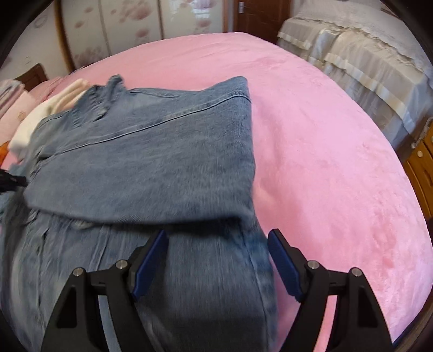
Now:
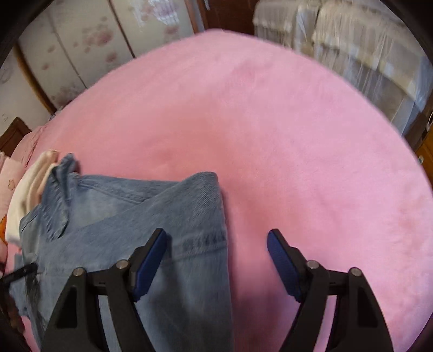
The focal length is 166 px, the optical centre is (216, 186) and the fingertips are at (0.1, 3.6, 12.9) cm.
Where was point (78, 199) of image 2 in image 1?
[124, 99]
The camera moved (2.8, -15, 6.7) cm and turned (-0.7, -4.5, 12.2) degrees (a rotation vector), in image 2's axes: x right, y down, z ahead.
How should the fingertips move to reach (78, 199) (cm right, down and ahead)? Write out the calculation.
In image 1: (124, 99)
Lens distortion: too large to triangulate
Depth ≈ 19.5 cm
Right of the camera ≈ -22.1 cm
Down from the camera ≈ 2.2 cm
From the fingertips = (right, down, depth) - fingertips = (-22.1, 2.2, 19.5) - (0.1, 3.6, 12.9) = (-22.2, -1.4, 6.6) cm
Is that point where the fingertips would close? no
